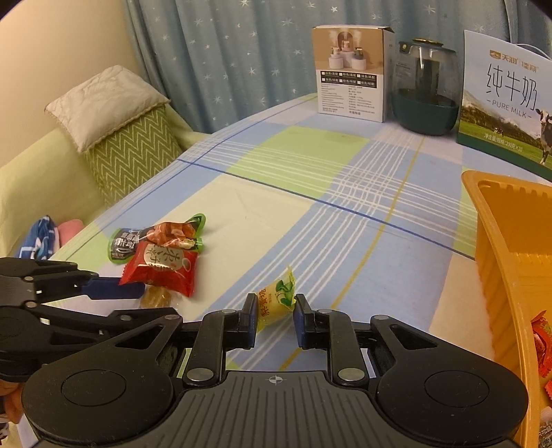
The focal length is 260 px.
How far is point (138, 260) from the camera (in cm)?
19.7
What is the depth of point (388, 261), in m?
0.199
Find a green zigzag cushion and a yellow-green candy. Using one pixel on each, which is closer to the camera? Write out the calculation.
Green zigzag cushion: pixel (131, 155), depth ~ 86.1 cm
Yellow-green candy: pixel (278, 296), depth ~ 14.0 cm
Compare the depths: 14.0 < 86.1
Closer: yellow-green candy
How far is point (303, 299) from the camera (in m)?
0.124
